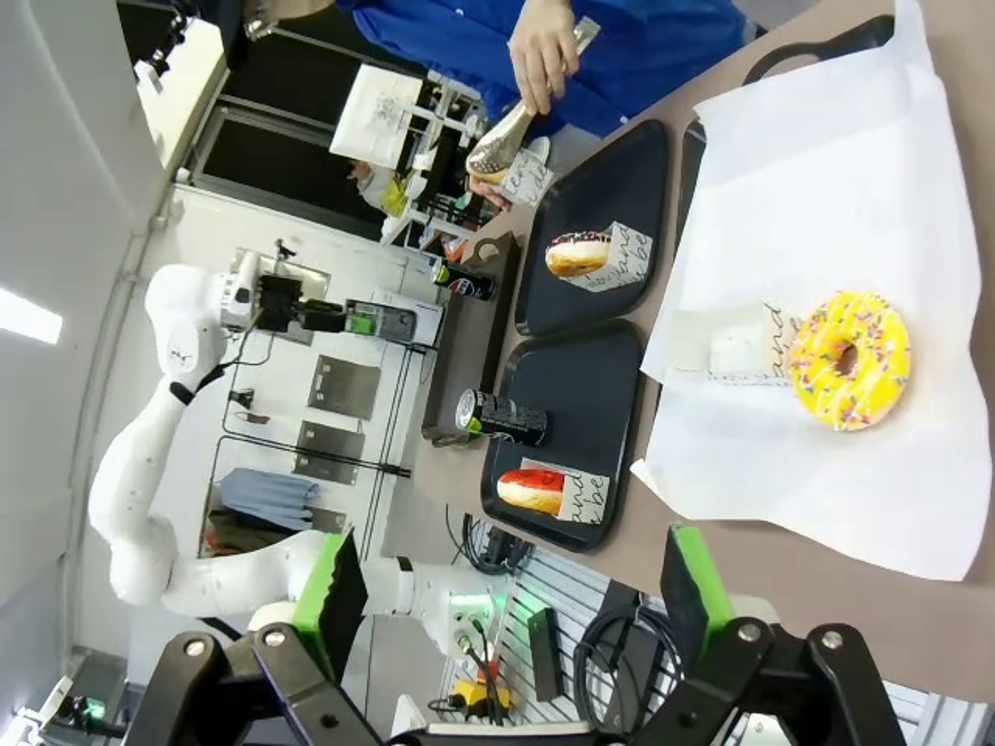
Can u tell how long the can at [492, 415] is 12.0 cm.
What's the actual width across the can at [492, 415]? 5.0 cm.
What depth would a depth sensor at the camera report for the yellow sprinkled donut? 31.2 cm.
